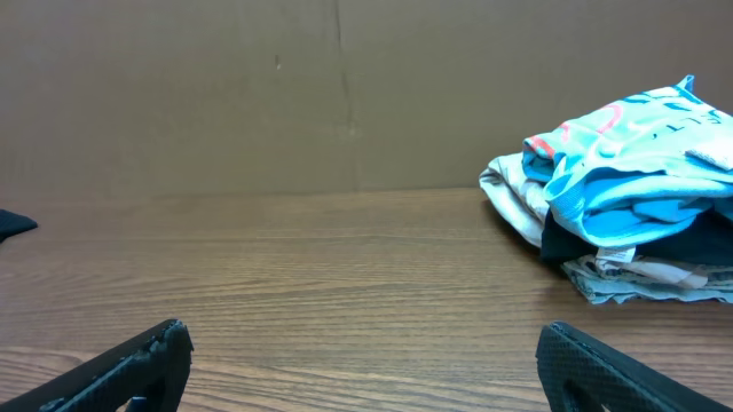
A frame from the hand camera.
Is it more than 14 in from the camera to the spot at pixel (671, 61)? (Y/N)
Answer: Y
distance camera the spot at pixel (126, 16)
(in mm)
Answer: ~558 mm
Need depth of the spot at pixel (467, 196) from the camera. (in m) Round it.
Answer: ~0.59 m
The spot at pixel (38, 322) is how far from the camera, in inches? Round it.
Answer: ~16 in
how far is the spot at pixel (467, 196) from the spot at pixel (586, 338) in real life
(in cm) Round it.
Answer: ~53 cm
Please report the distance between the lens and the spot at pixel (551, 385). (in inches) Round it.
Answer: ~3 in
